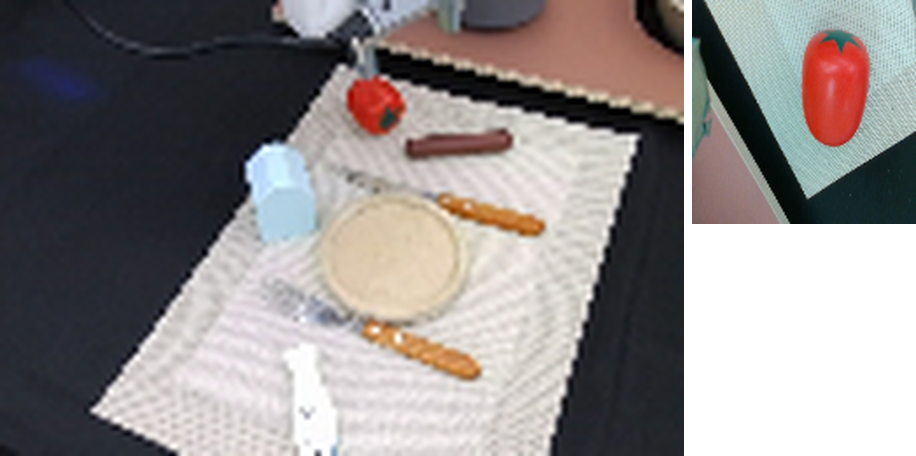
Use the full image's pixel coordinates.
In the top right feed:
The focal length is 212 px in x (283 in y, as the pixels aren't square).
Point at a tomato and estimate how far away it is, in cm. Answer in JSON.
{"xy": [836, 86], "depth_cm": 13.2}
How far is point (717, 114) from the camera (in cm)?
15.4
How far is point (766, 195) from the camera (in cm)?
17.9
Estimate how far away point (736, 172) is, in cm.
17.0
